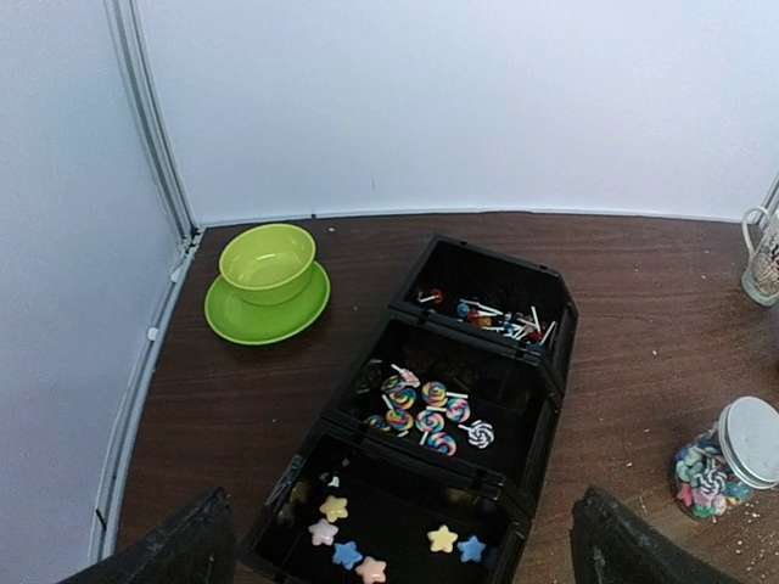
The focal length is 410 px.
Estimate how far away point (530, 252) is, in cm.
55.4
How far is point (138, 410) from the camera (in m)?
0.380
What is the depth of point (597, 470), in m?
0.336
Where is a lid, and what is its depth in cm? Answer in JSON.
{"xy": [747, 420], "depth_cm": 25.5}
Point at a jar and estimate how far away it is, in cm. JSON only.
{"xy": [728, 462], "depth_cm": 24.4}
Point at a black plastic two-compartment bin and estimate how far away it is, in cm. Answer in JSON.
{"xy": [455, 268], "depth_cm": 44.9}
